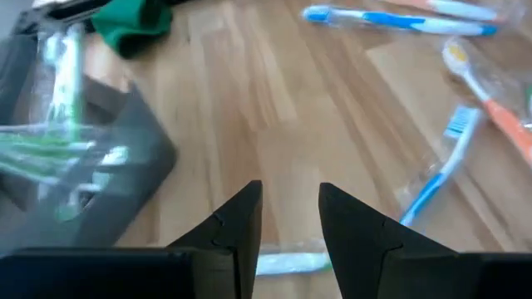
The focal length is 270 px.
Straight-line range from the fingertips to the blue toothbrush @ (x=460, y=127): 165mm.
